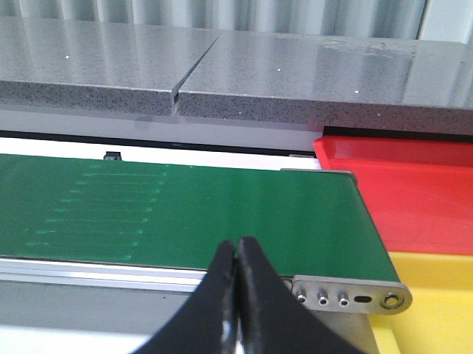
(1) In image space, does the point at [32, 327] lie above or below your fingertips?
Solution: The point at [32, 327] appears below the fingertips in the photo.
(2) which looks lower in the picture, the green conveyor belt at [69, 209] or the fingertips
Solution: In the picture, the fingertips appear lower than the green conveyor belt at [69, 209].
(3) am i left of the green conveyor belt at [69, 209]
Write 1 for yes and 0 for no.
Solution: 0
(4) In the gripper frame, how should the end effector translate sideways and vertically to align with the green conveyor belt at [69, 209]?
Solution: It's 5.6 inches left and 2.7 inches down in the gripper's frame.
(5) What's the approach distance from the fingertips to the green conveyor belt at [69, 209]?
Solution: Something like 6.9 inches.
